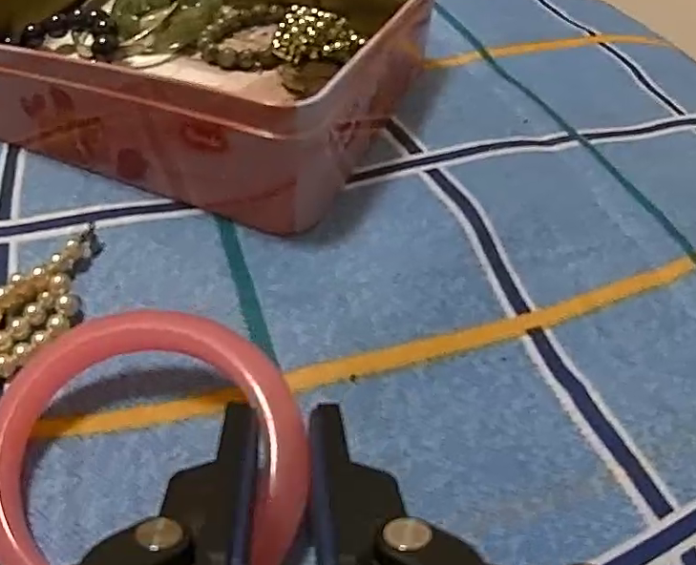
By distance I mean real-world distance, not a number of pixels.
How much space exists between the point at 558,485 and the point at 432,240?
0.089m

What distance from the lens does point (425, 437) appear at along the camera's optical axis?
144mm

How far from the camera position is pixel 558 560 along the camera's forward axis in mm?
118

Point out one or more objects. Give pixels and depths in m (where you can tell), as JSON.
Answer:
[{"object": "pink bangle", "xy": [66, 387]}, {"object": "pink tin", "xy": [198, 144], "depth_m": 0.174}]

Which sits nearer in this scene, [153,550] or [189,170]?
[153,550]

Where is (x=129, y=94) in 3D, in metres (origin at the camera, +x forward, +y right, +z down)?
(0.172, -0.069, -0.061)

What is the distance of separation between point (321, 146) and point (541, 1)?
254 millimetres

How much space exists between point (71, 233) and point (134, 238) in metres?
0.023

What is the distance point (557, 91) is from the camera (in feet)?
0.869

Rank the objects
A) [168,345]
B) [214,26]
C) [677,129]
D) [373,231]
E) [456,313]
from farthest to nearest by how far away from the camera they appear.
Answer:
[214,26]
[677,129]
[373,231]
[456,313]
[168,345]

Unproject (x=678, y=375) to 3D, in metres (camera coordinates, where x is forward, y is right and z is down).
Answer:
(0.156, 0.101, 0.028)

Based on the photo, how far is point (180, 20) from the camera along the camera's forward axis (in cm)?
26.1

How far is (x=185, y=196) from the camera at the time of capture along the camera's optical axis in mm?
193

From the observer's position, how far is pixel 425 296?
0.574 ft

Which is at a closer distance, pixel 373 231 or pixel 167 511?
pixel 167 511

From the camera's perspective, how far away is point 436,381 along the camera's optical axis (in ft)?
0.511

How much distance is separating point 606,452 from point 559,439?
14 mm

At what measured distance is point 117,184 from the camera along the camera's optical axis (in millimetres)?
201
